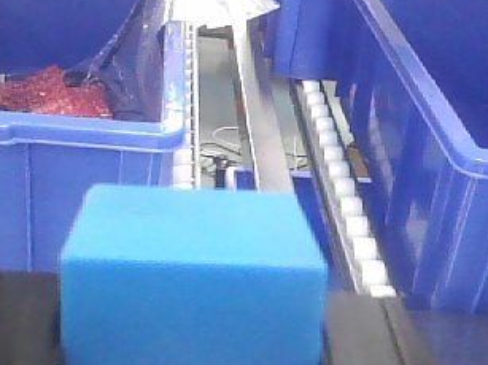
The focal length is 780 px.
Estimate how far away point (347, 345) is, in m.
0.101
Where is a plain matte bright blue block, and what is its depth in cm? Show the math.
Position in the image: (193, 302)
Opposite edges: (62, 334), (319, 341)
Size in the image = sqrt((319 - 62)^2 + (341 - 334)^2) = 257 px
True size: about 3.3 cm
Depth = focal length * true size / size in the image = 780 * 3.3 / 257 = 10.0 cm
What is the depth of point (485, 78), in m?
0.985
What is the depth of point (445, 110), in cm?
60.8
